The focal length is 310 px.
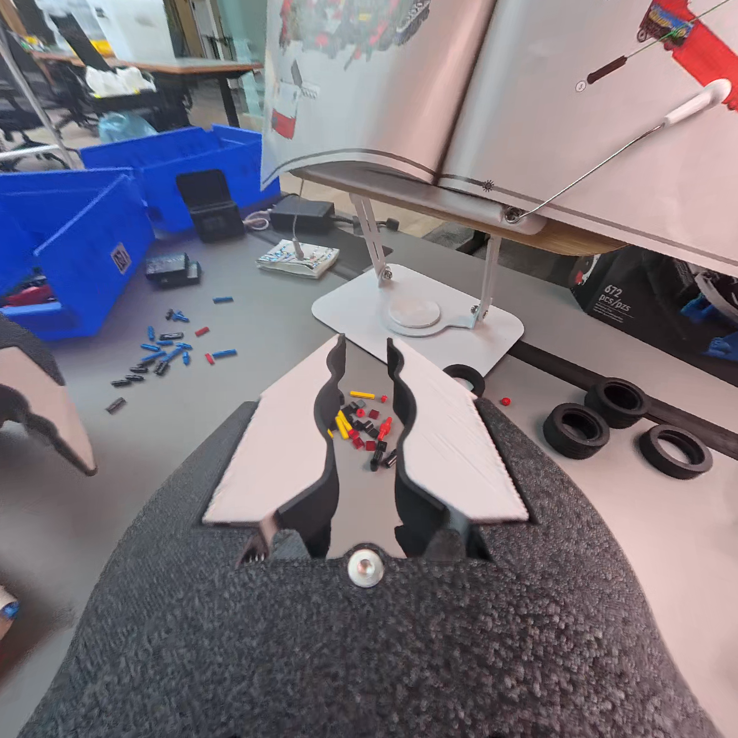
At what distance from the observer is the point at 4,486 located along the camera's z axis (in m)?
0.24

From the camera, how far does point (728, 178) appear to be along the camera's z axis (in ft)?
0.50

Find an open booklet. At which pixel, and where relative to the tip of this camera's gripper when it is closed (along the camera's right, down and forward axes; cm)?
[479,80], offset (6.5, -15.5, 2.9)

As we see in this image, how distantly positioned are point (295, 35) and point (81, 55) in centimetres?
365.8

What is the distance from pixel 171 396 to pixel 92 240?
234 millimetres

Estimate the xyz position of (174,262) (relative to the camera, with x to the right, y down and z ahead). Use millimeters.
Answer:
(-272, -149, 433)

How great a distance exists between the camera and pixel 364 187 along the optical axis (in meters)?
0.25

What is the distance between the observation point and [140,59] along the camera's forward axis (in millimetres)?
3116

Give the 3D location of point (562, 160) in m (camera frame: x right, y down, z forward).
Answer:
(0.107, -0.115, 0.171)

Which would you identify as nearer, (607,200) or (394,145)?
(607,200)

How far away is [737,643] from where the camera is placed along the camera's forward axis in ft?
0.58

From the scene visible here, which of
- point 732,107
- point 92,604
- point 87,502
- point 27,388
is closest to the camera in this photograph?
point 92,604

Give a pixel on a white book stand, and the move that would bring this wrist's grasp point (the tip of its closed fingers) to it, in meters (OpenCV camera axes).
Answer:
(419, 315), offset (0.060, -0.049, 0.215)

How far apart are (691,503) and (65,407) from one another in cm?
44.9

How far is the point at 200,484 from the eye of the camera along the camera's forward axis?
69mm

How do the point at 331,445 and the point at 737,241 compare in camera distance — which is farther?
the point at 737,241

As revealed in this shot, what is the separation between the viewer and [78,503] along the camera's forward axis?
0.23m

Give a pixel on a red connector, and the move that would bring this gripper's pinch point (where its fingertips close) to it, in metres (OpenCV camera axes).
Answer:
[385, 427], offset (0.015, 0.066, 0.117)

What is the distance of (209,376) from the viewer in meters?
0.32

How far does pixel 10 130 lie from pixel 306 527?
4.68 m
